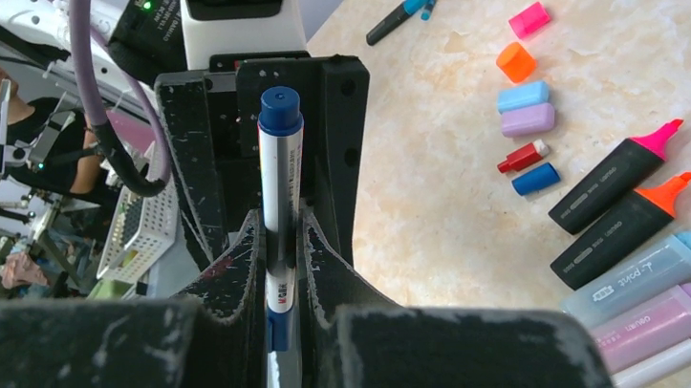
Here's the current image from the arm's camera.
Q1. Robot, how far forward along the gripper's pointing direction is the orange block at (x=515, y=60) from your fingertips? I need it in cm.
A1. About 22.7 centimetres.

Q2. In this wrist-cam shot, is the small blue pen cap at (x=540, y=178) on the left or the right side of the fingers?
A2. Hmm, right.

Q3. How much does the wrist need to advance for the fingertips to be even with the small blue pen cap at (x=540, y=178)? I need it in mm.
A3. Approx. 115 millimetres.

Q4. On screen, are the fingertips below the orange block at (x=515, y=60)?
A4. Yes.

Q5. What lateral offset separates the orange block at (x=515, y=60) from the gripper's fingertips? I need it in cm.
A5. 20.1 centimetres to the right to line up with the orange block at (x=515, y=60).

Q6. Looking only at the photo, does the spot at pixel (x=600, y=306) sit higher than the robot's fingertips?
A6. No.

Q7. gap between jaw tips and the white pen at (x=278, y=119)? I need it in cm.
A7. About 5.8 centimetres straight-line.

